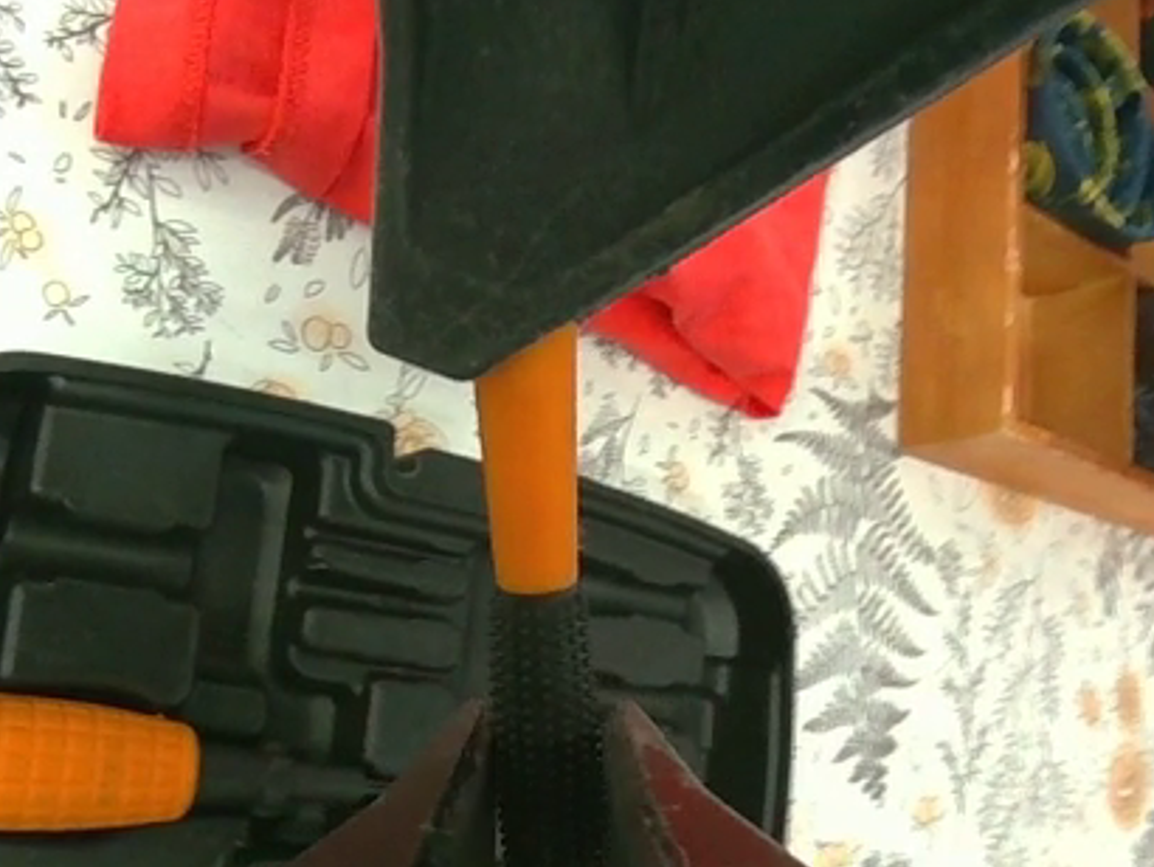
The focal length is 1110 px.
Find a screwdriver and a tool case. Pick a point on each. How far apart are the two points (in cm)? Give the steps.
Screwdriver: at (547, 750), depth ~ 12.7 cm
Tool case: at (215, 558), depth ~ 25.5 cm
Offset across the image ~ 8.2 cm
Depth offset = 25.5 - 12.7 = 12.8 cm
Straight-line distance = sqrt(offset across the image**2 + depth offset**2) = sqrt(8.2**2 + 12.8**2) = 15.2 cm
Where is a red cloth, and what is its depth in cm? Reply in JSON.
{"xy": [246, 38], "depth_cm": 26.0}
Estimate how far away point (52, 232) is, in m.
0.248
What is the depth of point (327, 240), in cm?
28.9
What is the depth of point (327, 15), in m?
0.272
